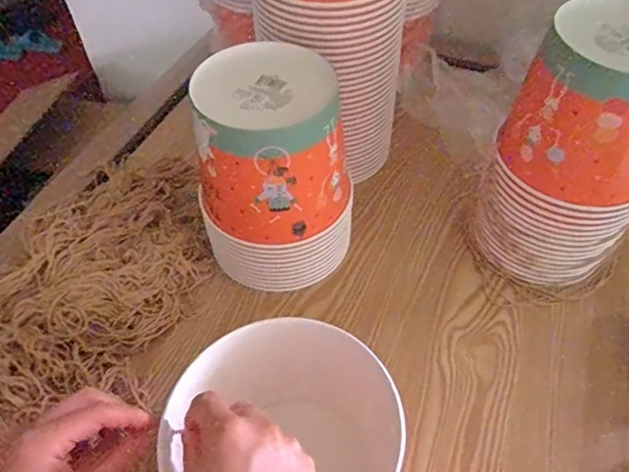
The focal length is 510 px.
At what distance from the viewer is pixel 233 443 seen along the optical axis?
0.921 feet

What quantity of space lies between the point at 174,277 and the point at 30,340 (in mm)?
143

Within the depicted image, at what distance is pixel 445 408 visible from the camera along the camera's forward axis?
0.483 meters

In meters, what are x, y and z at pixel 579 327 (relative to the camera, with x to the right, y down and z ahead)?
(0.283, 0.098, 0.530)

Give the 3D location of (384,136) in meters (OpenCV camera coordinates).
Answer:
(0.091, -0.128, 0.661)

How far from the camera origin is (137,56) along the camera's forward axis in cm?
123.4

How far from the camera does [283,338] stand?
391 mm

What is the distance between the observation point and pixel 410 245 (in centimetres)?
60.7

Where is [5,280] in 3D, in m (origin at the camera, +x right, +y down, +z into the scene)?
(-0.299, 0.044, 0.519)

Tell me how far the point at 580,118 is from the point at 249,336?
1.070 feet

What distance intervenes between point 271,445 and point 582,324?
397mm

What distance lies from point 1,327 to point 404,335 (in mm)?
394

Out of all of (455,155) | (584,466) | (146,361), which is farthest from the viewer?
(455,155)

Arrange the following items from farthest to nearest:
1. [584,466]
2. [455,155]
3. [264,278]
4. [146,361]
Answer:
[455,155] > [264,278] > [146,361] > [584,466]

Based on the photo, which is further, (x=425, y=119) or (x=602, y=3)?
(x=425, y=119)

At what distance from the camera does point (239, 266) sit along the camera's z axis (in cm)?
56.2

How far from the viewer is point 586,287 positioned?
55.9cm

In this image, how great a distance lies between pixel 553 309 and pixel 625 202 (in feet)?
0.451

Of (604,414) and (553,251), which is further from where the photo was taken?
(553,251)

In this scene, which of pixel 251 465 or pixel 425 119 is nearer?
pixel 251 465

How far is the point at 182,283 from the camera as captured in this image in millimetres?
558

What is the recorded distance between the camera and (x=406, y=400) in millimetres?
490

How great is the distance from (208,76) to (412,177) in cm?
30.4
